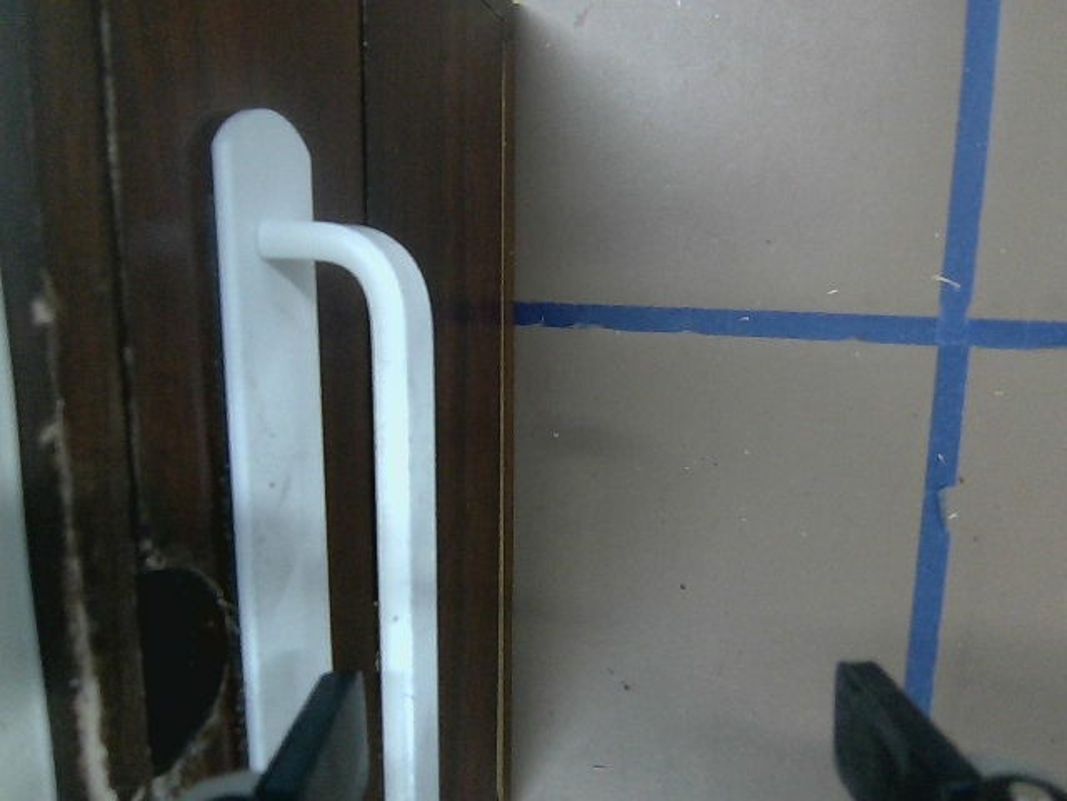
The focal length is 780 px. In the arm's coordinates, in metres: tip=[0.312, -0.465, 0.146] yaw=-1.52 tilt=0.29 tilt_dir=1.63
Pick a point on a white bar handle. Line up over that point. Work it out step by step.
White bar handle: at (272, 246)
Spot straight below the gripper: (679, 511)
Gap right in the image ≈ -0.057 m
Gap up in the image ≈ 0.090 m
Image right, in the arm's axes = (cos(yaw), sin(yaw)) = (cos(-1.52), sin(-1.52)) = (0.051, -0.999)
Image up, in the arm's axes = (-sin(yaw), cos(yaw)) = (0.999, 0.051)
Move = gap right * image right + gap up * image up = -0.057 * (0.051, -0.999) + 0.090 * (0.999, 0.051) = (0.087, 0.062) m
New position = tip + move = (0.312, -0.465) + (0.087, 0.062) = (0.399, -0.403) m
Distance to move = sqrt(0.087^2 + 0.062^2) = 0.107 m
Lined up before moving (within 0.02 m)? 0.107 >= 0.02, so no
